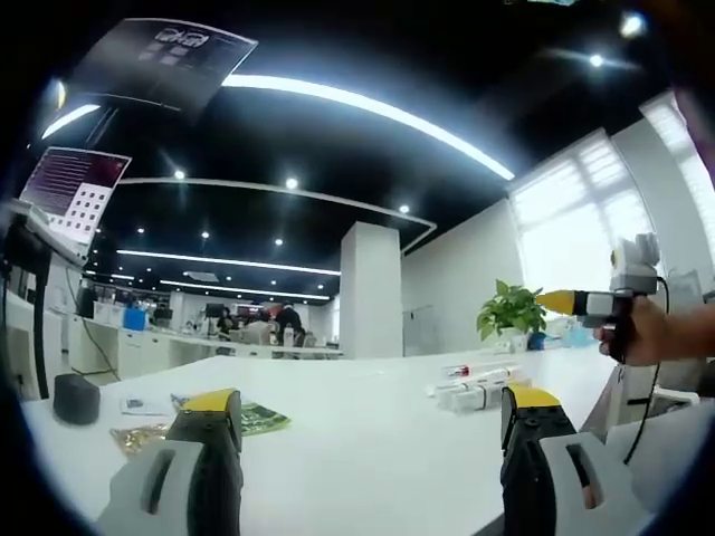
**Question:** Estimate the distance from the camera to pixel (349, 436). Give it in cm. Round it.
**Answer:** 19

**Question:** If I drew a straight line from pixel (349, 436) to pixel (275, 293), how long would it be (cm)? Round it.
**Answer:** 554

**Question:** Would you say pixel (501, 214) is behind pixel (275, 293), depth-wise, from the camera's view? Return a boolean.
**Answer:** False

